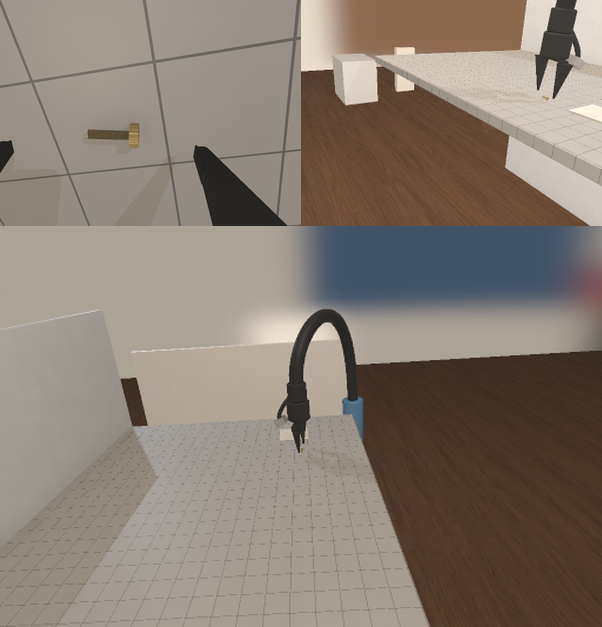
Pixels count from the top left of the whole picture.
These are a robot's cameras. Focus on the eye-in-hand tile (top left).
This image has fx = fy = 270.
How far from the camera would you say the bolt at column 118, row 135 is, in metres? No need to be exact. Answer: 0.10 m
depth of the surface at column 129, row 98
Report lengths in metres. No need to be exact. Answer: 0.10 m
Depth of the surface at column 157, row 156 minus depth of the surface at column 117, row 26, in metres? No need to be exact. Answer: 0.03 m
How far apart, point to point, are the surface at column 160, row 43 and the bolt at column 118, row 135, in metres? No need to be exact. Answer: 0.04 m
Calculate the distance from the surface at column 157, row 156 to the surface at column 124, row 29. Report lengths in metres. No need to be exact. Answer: 0.05 m
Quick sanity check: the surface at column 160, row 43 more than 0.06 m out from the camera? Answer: yes
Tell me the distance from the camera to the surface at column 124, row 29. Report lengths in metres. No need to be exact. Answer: 0.09 m
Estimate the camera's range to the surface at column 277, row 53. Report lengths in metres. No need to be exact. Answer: 0.09 m
